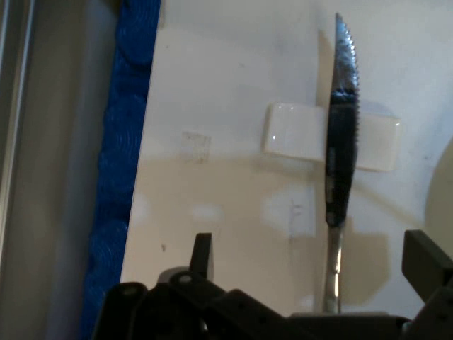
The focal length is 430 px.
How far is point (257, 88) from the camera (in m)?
0.267
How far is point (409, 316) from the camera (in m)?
0.258
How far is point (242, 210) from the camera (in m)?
0.272
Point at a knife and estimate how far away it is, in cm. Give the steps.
Position in the image: (343, 106)
Edge pixels: (326, 162), (355, 164)
Size in the image = √((355 − 326)² + (164 − 162)²) = 29 px
Physical size ≈ 1.6 cm
Depth = focal length × physical size ÷ size in the image = 430 × 1.6 ÷ 29 = 23.7 cm
